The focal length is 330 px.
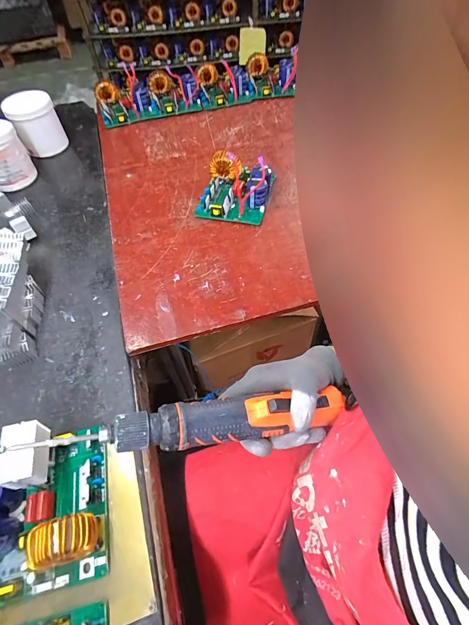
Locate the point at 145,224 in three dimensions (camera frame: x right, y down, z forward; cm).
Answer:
(-15.9, -15.7, 59.6)

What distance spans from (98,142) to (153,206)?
0.290 metres

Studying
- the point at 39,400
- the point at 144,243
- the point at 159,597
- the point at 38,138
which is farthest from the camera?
the point at 38,138

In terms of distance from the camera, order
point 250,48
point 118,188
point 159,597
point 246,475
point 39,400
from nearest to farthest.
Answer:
point 159,597 < point 39,400 < point 246,475 < point 118,188 < point 250,48

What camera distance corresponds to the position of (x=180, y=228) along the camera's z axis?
58.4cm

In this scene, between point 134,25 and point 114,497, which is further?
point 134,25

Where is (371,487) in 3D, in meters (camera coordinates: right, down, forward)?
(0.101, 0.130, 0.244)

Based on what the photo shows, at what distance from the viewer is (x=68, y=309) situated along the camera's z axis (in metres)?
0.505

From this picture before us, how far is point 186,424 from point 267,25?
1.491m

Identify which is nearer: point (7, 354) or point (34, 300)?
point (7, 354)

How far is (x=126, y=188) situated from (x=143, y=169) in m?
0.065

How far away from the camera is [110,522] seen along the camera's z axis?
342 mm

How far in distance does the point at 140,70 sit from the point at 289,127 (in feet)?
2.944

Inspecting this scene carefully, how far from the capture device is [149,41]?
52.86 inches

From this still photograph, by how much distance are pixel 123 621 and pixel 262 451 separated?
0.200 metres

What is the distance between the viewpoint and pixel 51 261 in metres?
0.567

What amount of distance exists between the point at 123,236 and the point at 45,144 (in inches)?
15.60

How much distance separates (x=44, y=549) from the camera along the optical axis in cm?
28.3

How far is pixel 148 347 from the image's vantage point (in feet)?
1.496

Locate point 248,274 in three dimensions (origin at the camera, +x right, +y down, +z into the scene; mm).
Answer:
(22, -59, 518)

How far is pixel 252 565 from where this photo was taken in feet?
1.500

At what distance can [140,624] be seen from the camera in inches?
11.71

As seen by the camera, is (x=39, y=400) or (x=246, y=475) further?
(x=246, y=475)
